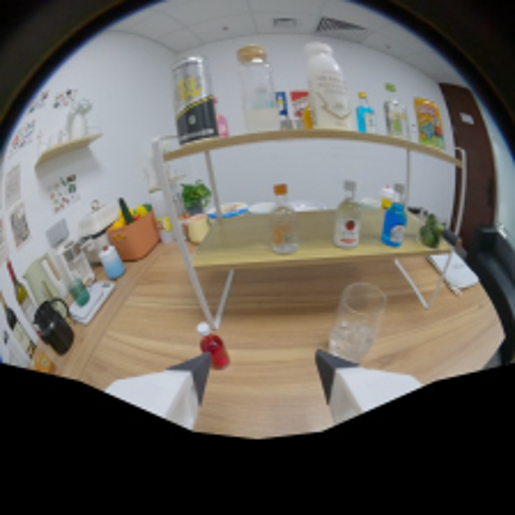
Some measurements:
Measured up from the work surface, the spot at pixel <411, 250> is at 0.159 m.
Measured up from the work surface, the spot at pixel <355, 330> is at 0.105 m.
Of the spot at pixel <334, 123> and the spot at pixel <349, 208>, the spot at pixel <349, 208> is lower.
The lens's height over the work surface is 0.308 m.
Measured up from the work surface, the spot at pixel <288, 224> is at 0.205 m.
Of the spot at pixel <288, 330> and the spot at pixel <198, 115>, the spot at pixel <198, 115> is higher.
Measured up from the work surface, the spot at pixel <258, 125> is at 0.338 m.
